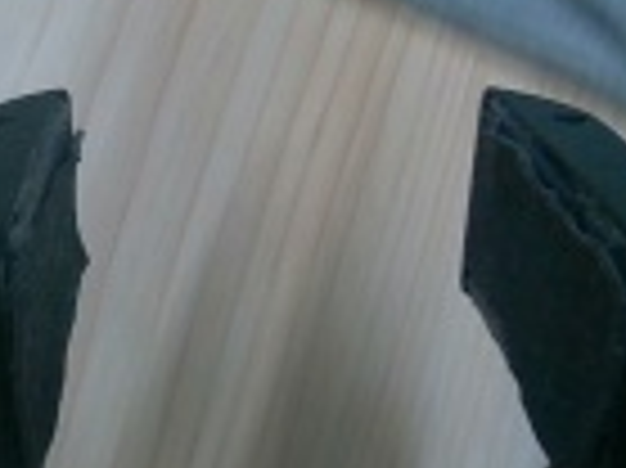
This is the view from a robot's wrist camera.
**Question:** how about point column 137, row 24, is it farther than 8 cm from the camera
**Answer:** Yep

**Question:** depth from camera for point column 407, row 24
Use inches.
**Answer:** 5.9 in

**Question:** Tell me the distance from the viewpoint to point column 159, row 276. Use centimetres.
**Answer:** 13.1 cm

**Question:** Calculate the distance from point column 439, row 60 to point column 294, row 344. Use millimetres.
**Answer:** 49 mm

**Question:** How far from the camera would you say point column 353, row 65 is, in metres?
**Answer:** 0.147 m

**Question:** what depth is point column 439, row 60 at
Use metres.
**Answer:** 0.148 m

